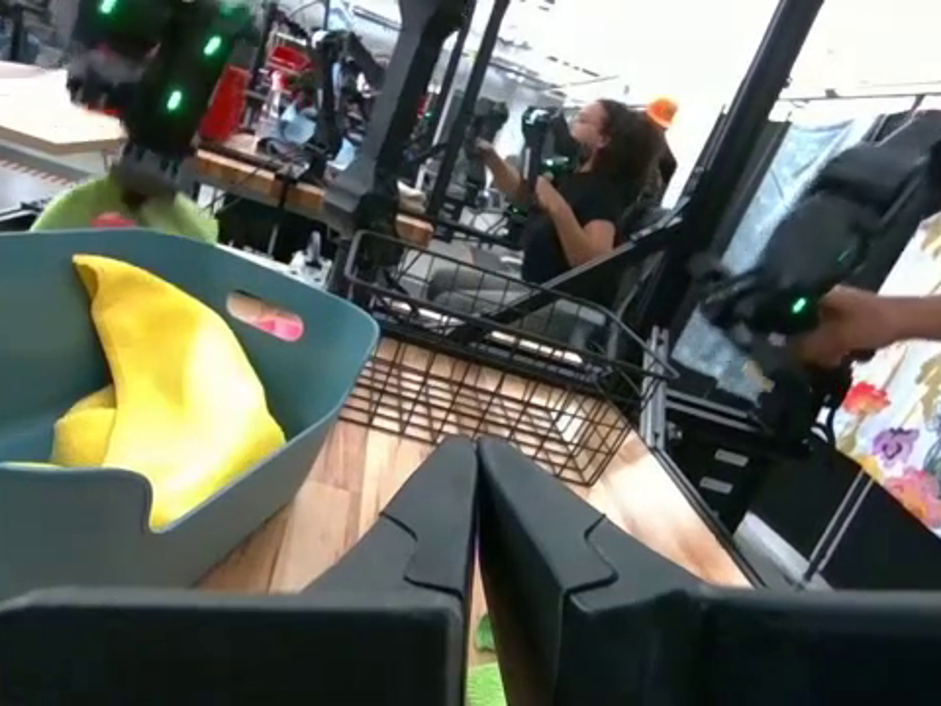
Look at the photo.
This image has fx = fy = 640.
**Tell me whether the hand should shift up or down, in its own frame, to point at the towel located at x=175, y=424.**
down

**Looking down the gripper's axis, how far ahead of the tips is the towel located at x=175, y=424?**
0.220 m

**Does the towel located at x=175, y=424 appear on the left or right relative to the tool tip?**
left

